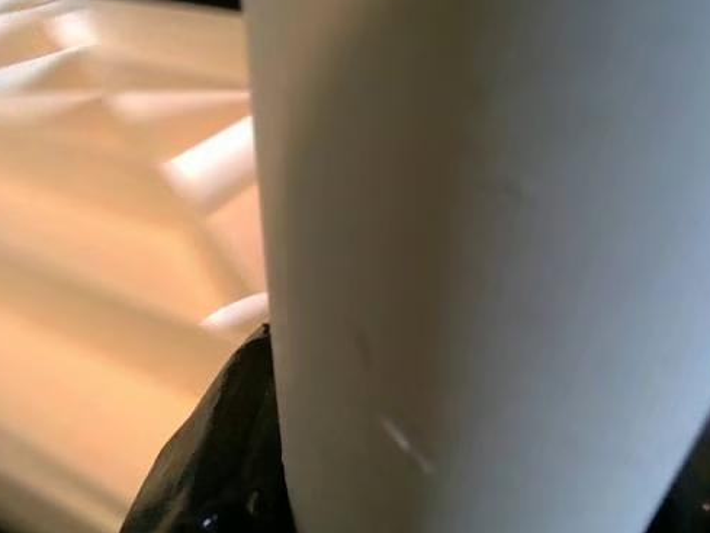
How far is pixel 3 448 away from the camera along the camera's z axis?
0.514 ft

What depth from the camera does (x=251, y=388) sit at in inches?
2.73

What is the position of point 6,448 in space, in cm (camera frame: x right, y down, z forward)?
(-9.1, 4.8, 15.6)

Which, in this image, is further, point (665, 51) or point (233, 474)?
point (233, 474)

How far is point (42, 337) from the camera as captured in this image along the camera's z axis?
0.19 m

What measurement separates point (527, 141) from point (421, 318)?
0.02 m

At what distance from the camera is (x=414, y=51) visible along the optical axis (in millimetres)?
43

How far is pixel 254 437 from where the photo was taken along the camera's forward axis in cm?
6.4

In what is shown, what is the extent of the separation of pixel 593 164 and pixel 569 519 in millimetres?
32

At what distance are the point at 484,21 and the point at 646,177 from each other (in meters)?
0.02

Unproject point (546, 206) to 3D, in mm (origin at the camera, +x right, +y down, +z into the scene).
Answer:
(15, -5, 46)

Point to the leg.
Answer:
(526, 265)

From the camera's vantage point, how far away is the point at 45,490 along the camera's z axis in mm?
148

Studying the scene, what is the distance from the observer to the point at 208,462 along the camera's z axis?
0.06 meters

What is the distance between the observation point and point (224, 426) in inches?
2.57
